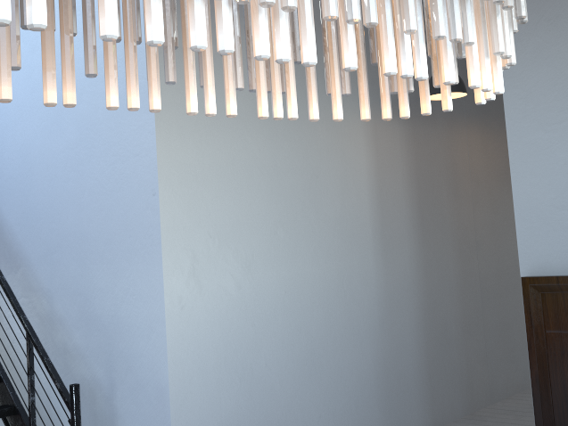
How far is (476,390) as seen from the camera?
21.8ft

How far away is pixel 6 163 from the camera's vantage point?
5.56m

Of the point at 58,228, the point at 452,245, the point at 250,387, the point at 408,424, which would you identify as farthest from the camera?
the point at 452,245

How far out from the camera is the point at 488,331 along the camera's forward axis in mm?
6861

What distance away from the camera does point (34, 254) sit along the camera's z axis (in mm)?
5313

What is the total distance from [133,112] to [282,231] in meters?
1.22

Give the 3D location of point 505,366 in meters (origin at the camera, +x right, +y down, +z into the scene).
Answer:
(1.96, 1.36, 7.02)

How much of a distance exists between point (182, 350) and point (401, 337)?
207 cm

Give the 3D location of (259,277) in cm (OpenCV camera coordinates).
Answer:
(-15, 39, 492)

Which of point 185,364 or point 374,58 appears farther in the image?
point 185,364

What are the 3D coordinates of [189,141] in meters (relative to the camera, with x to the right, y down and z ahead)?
(-0.55, -0.42, 4.58)

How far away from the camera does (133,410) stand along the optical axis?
181 inches

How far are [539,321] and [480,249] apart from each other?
2.38 m

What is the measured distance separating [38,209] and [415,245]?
2785 mm

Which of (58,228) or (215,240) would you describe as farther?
(58,228)

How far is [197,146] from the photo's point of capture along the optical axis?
182 inches

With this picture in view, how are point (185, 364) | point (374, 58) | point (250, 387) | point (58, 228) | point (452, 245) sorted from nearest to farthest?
point (374, 58), point (185, 364), point (250, 387), point (58, 228), point (452, 245)

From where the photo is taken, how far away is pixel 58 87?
509 centimetres

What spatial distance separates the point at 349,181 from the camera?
5621 mm

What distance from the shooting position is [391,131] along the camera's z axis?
6051 millimetres

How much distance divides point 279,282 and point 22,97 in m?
2.15

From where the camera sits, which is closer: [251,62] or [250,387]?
[251,62]

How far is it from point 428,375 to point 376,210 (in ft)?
4.52
